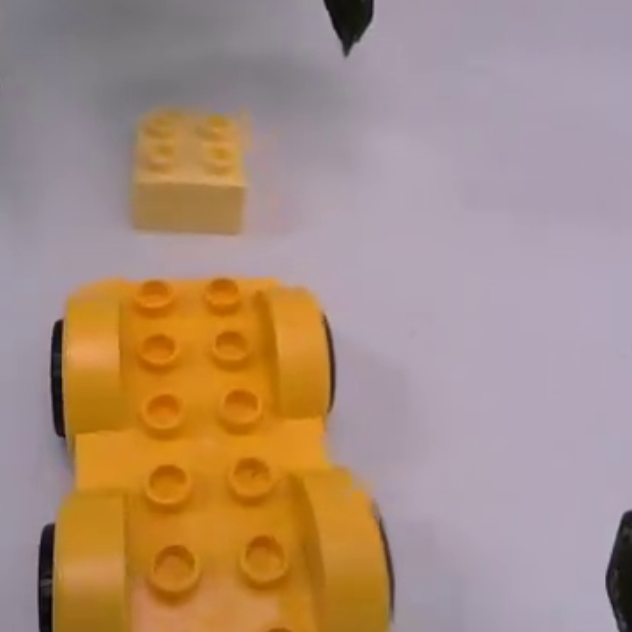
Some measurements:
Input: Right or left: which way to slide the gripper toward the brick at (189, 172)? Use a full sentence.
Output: For alignment with the brick at (189, 172), the direction of travel is left.
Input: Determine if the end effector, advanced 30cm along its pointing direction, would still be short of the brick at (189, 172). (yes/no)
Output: No.
